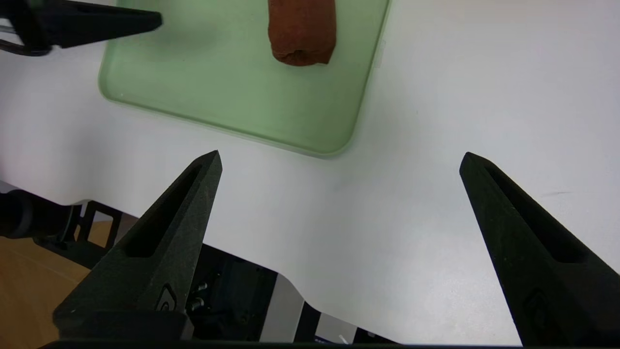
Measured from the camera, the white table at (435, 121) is 13 in away.
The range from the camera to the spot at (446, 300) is 12 in.
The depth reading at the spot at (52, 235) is 23 in.
